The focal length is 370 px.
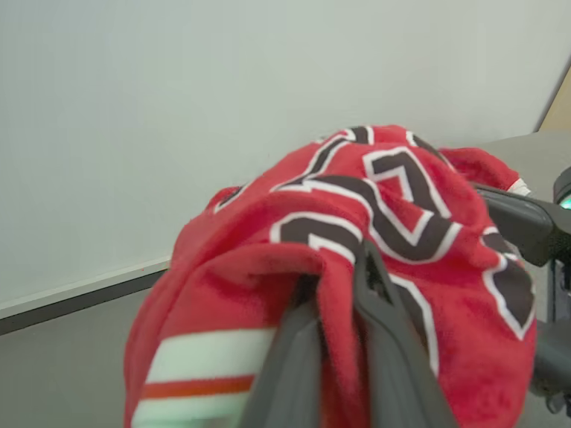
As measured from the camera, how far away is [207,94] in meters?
0.68

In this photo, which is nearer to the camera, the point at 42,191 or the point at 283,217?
the point at 283,217

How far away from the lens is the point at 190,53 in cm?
62.6

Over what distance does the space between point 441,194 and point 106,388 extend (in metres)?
0.73

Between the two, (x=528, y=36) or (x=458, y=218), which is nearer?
(x=458, y=218)

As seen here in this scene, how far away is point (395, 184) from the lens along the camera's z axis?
10.7cm

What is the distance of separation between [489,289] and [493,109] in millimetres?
1370

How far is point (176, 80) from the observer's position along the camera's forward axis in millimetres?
638

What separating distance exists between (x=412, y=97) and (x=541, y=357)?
96.2 centimetres

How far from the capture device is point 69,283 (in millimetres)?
724

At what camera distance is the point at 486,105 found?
46.18 inches

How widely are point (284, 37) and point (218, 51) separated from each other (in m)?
0.13

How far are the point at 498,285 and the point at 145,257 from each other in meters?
0.77

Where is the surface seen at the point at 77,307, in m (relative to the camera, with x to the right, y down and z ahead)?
(-0.403, 0.182, 0.753)

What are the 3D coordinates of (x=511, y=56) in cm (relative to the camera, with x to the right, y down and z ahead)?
(74.1, -52.0, 110.4)

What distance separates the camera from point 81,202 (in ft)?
2.17

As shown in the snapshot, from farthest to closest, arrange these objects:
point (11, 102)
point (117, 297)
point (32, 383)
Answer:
1. point (117, 297)
2. point (32, 383)
3. point (11, 102)

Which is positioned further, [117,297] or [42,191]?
[117,297]

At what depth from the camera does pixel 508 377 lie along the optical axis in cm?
8.8

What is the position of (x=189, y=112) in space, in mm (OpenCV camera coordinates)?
(-168, -180, 677)

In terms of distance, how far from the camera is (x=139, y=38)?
0.58 metres

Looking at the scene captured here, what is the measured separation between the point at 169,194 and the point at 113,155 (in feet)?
0.42

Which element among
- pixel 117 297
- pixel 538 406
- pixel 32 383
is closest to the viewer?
pixel 538 406
